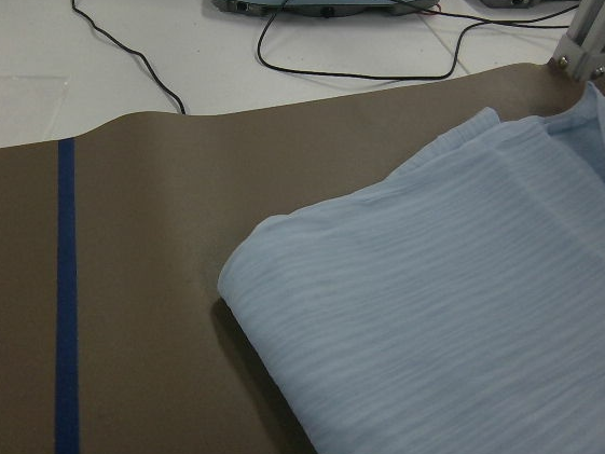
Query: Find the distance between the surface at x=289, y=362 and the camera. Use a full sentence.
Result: The range from the camera to the surface at x=289, y=362 is 21.9cm.
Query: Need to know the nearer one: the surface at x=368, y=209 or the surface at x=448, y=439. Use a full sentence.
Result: Of the surface at x=368, y=209 and the surface at x=448, y=439, nearest the camera position is the surface at x=448, y=439.
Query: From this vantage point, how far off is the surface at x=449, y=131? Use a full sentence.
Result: In this image, the depth of the surface at x=449, y=131 is roughly 33.6cm.
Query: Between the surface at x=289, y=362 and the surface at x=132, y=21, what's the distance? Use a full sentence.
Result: A straight line from the surface at x=289, y=362 to the surface at x=132, y=21 would be 55.2cm long.
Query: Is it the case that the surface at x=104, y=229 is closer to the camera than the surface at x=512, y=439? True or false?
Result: False.
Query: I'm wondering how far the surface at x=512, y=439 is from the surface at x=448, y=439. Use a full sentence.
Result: A straight line from the surface at x=448, y=439 to the surface at x=512, y=439 would be 2.8cm long.
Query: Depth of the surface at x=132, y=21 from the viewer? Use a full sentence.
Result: The image puts the surface at x=132, y=21 at a depth of 62.1cm.
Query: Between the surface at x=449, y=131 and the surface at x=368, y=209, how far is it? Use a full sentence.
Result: As the crow flies, the surface at x=368, y=209 to the surface at x=449, y=131 is 9.2cm.
